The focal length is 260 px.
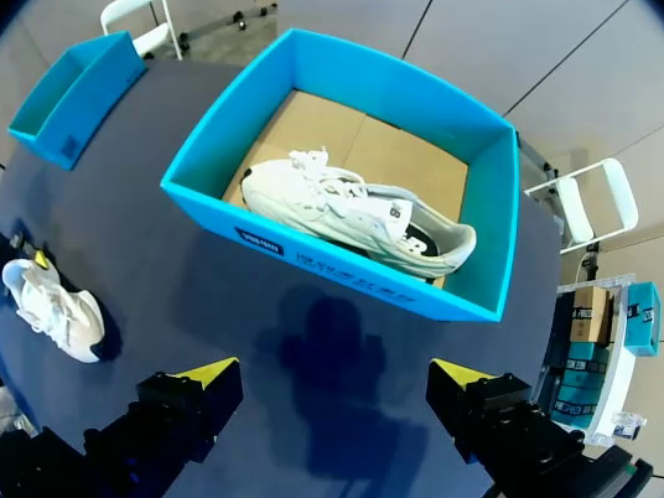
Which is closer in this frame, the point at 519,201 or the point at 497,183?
the point at 497,183

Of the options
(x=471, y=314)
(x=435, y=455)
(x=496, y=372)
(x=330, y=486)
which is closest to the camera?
(x=471, y=314)

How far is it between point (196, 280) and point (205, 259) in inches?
1.26

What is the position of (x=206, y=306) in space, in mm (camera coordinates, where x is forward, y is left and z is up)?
(321, 172, -76)

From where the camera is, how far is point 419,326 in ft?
1.166

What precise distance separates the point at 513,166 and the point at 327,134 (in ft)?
0.944

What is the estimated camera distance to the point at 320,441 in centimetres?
29.8

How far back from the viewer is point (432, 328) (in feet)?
1.172

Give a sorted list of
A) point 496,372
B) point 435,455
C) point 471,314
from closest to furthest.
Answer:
point 471,314 → point 435,455 → point 496,372

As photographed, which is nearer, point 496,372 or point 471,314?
point 471,314

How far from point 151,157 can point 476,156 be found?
0.572 metres

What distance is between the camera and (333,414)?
0.311 metres

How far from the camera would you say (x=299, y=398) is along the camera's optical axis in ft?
1.019

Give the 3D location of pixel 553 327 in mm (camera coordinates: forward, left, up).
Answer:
(1008, -1226, -406)

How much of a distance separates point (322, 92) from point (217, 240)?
305mm

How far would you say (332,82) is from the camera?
0.371 m

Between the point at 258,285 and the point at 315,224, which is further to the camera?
the point at 258,285

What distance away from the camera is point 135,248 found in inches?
12.66

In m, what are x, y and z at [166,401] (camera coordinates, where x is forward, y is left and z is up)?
(0.058, 0.051, -0.046)

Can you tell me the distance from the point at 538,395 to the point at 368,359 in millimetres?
1319

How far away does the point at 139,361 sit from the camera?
285 mm

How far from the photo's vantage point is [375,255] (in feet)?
0.965

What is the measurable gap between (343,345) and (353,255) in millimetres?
169
